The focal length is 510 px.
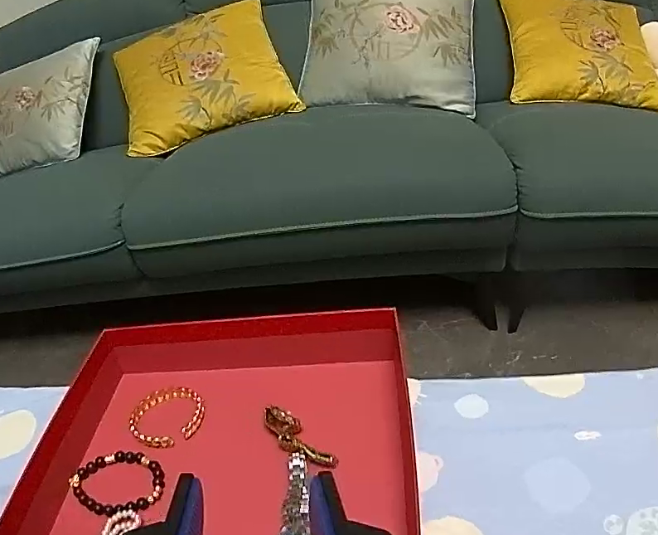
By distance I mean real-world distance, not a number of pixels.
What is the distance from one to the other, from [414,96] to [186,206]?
0.58m

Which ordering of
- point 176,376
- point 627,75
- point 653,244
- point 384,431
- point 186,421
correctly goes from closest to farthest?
point 384,431, point 186,421, point 176,376, point 653,244, point 627,75

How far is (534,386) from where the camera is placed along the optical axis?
13.85 inches

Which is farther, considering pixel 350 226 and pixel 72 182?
pixel 72 182

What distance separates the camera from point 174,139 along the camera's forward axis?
111.5 cm

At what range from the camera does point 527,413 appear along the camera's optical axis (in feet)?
1.08

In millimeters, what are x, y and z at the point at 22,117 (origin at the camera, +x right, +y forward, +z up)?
(-796, 1158, 440)

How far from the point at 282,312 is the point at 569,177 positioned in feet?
2.26

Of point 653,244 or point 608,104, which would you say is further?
point 608,104

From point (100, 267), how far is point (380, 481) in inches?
30.86

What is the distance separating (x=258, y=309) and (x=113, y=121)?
2.139ft

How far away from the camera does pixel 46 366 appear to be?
42.68 inches

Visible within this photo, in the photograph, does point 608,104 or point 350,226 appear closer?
point 350,226

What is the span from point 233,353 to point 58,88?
3.773ft

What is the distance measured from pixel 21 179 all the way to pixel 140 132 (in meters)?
0.32

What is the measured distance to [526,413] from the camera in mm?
330

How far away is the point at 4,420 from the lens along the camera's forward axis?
0.37 m

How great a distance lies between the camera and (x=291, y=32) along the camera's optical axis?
4.090 feet

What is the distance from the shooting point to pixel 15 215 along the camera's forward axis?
943mm

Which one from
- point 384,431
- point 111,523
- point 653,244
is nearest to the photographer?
point 111,523

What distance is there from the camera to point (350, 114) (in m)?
1.07

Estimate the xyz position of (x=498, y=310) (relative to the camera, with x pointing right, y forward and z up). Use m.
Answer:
(0.368, 1.061, -0.082)

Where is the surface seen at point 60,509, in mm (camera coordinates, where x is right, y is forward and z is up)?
(-182, 284, -162)
